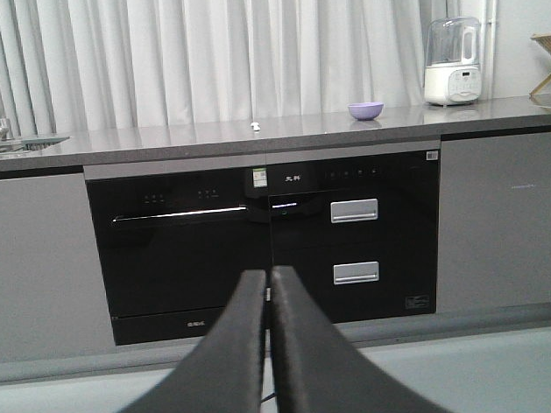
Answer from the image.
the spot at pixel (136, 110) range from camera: 6.5 feet
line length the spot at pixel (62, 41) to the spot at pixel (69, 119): 1.1 feet
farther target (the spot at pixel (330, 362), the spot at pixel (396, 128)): The spot at pixel (396, 128)
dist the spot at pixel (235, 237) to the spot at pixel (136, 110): 2.9 feet
